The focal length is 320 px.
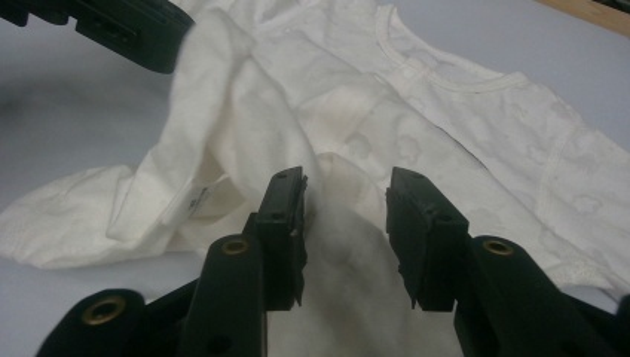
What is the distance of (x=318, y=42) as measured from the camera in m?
0.251

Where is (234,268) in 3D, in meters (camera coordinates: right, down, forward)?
(-0.015, 0.017, 0.062)

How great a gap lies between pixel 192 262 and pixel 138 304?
9.9 centimetres

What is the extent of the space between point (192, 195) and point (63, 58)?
0.206 meters

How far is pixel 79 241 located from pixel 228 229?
63 millimetres

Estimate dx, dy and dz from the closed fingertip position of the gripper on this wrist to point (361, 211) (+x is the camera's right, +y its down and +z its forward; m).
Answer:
(0.013, 0.009, 0.035)

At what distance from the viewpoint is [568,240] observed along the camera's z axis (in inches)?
6.53

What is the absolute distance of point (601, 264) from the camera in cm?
15.9

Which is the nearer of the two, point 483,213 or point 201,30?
point 201,30

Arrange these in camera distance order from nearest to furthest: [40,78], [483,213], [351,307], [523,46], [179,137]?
1. [179,137]
2. [351,307]
3. [483,213]
4. [40,78]
5. [523,46]

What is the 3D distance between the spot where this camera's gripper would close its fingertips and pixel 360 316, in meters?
0.050

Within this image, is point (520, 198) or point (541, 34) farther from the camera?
point (541, 34)

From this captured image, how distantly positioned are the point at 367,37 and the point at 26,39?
25.8 cm

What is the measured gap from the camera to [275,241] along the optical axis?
0.239 ft

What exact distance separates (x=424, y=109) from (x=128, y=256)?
187mm

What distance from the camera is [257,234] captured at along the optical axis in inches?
2.85

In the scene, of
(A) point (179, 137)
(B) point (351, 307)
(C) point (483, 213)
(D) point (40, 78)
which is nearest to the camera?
(A) point (179, 137)

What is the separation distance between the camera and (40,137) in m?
0.190

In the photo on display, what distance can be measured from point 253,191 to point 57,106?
0.179 meters

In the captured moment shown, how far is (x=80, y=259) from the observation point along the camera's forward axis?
0.137 metres

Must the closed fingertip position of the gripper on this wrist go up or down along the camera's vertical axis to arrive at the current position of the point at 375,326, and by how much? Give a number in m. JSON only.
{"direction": "down", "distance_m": 0.051}

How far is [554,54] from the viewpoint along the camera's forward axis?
26.2 cm

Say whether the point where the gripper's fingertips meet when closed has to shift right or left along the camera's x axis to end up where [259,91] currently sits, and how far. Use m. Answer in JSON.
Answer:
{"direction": "left", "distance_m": 0.029}

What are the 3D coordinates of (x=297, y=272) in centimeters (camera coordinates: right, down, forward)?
(-0.4, 2.3, 7.9)

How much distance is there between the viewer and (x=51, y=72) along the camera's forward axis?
0.727ft

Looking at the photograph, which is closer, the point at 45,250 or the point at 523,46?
the point at 45,250

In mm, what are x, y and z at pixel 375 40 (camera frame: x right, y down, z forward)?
(48, -109, 256)
